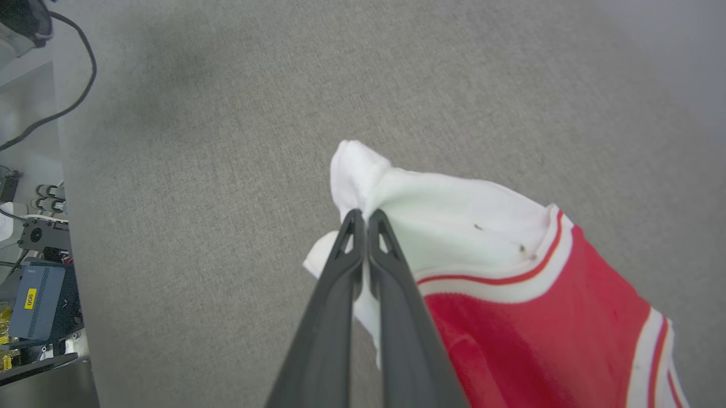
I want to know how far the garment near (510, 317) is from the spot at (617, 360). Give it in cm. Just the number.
6.6
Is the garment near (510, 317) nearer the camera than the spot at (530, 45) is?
Yes
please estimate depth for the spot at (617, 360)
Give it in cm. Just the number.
15.0
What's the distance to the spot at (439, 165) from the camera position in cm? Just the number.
18.3
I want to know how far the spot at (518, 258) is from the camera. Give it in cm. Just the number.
15.8
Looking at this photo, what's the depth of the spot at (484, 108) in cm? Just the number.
19.3
